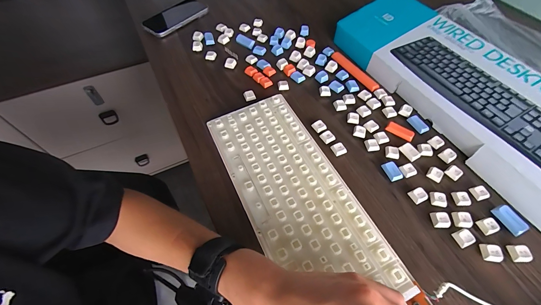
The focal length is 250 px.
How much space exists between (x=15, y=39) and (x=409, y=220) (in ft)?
3.496

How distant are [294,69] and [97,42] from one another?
28.68 inches

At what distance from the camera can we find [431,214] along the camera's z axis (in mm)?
325

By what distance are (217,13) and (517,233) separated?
667 mm

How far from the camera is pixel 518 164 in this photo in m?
0.326

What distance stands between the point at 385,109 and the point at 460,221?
0.637 ft

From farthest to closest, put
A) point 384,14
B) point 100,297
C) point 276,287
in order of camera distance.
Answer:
point 384,14, point 100,297, point 276,287

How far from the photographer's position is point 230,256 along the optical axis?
241 mm

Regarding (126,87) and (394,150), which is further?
(126,87)

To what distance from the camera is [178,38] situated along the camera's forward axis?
540 mm

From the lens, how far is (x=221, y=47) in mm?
522

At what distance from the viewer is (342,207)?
31.1cm

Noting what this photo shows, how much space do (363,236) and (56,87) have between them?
33.55 inches

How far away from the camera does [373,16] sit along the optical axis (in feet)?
1.635

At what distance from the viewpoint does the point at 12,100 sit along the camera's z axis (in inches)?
26.70

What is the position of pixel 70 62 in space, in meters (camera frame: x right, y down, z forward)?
(-0.548, -0.247, 0.694)

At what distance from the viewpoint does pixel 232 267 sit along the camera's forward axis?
232mm

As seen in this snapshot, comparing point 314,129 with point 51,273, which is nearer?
point 51,273

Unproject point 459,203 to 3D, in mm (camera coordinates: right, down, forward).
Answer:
(248, 66, 333)

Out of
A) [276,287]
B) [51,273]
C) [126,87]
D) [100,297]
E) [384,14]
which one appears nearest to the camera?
[276,287]

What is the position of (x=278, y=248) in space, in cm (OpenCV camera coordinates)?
(0.9, 10.9, 28.8)

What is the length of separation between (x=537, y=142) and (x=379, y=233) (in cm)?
25.0

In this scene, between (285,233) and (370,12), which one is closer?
(285,233)
